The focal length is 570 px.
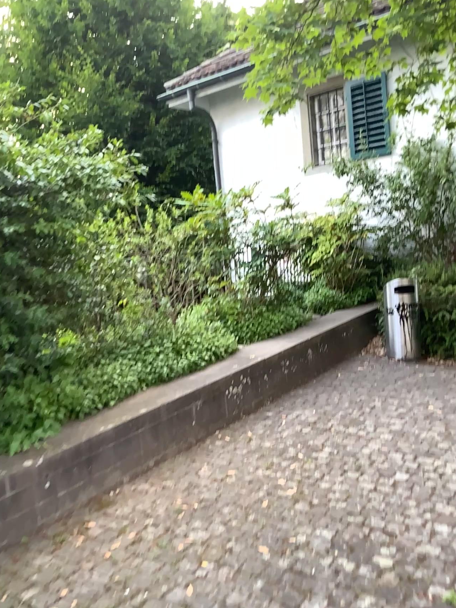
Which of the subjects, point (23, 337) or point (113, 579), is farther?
point (23, 337)

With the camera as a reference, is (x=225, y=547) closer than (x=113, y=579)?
No

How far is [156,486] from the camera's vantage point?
3.44 m

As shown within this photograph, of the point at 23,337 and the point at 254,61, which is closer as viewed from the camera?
the point at 23,337

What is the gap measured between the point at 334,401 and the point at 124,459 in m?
2.05

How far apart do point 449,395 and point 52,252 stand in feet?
11.2

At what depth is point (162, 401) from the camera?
3.97m

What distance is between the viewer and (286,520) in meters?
2.94

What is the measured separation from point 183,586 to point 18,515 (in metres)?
1.01

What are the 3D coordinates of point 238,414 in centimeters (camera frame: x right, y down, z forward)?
(9, 92, 472)

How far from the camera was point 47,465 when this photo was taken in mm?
3088

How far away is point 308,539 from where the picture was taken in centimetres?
274

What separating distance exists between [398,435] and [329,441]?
0.49 metres

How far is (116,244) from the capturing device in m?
4.13

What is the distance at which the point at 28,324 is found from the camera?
3241 mm

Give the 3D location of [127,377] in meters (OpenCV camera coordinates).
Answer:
(-0.74, 0.54, 4.16)

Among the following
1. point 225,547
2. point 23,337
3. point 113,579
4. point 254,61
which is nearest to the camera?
point 113,579

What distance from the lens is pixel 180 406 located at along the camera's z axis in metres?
4.08

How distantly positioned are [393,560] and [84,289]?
7.79ft

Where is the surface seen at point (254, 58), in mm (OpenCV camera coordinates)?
(182, -1666, 3837)

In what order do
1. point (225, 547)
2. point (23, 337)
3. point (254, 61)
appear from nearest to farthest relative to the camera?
point (225, 547) → point (23, 337) → point (254, 61)

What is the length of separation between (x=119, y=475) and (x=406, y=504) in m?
1.70

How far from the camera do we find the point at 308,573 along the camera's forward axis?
2.45 m
